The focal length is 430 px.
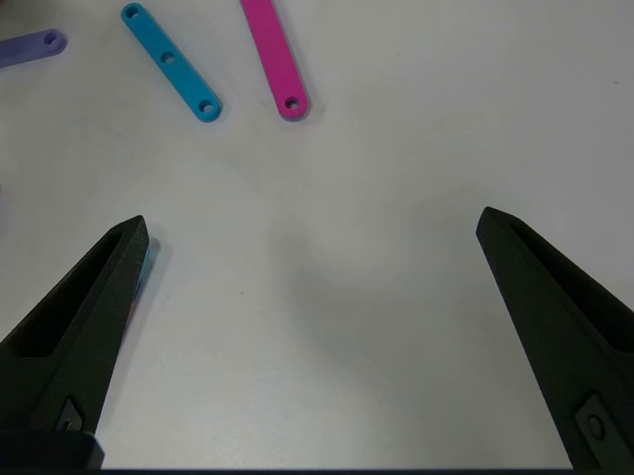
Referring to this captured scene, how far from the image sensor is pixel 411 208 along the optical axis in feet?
0.87

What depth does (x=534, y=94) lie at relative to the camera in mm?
283

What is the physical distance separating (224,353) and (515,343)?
16.2cm

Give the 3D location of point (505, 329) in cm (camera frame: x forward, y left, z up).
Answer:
(24.6, -10.3, -5.1)

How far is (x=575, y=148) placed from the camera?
0.894 feet

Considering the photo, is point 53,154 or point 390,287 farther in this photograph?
point 53,154

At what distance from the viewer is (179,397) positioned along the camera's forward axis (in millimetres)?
240

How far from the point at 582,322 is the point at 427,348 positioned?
0.17 metres

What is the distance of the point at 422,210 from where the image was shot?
0.870 feet

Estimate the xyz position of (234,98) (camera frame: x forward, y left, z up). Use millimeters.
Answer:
(290, 56, 95)

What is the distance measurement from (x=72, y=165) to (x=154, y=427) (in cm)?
18.1

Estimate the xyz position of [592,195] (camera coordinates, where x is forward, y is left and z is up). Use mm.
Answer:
(265, -160, 24)

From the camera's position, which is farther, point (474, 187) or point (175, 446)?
point (474, 187)

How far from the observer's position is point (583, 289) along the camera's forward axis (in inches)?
3.60

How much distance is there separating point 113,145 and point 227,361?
0.17 metres

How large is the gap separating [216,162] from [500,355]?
204mm

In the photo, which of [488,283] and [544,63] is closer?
[488,283]

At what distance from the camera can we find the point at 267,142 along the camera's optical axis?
11.04 inches

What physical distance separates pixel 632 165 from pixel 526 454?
0.18 metres

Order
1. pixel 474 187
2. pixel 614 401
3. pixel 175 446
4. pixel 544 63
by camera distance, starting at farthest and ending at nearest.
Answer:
pixel 544 63 → pixel 474 187 → pixel 175 446 → pixel 614 401

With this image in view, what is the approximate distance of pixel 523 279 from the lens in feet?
0.34

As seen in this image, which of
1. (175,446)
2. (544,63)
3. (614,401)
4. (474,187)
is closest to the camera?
(614,401)

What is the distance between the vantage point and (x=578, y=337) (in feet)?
0.27
